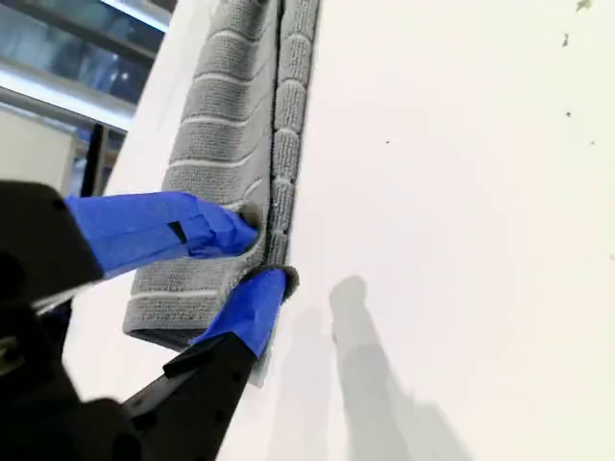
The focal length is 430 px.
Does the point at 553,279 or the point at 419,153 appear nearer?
the point at 553,279

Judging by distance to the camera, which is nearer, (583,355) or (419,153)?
(583,355)

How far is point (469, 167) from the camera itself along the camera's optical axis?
0.397ft

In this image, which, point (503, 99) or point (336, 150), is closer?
point (503, 99)

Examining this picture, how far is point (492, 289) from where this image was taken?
10.7cm

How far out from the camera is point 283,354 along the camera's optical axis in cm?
16.3

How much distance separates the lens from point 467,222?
0.117 m

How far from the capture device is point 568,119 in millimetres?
103

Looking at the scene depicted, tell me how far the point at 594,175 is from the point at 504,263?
0.089ft

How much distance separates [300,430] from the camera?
14.5cm

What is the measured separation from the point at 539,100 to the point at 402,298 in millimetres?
63

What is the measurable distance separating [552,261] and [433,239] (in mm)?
32

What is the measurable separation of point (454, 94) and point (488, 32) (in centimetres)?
1.9

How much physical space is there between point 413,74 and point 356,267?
0.068 meters

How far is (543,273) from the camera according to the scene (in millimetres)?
99

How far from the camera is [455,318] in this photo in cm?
11.3

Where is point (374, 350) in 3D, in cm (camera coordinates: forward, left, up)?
(13.0, -1.9, -3.6)

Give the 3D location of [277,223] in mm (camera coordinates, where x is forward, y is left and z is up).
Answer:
(178, 14, 3)

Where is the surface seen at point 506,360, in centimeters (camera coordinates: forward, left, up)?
(10.1, -4.5, -3.0)

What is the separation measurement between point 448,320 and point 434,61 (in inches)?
3.26

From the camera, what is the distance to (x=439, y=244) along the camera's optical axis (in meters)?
0.122
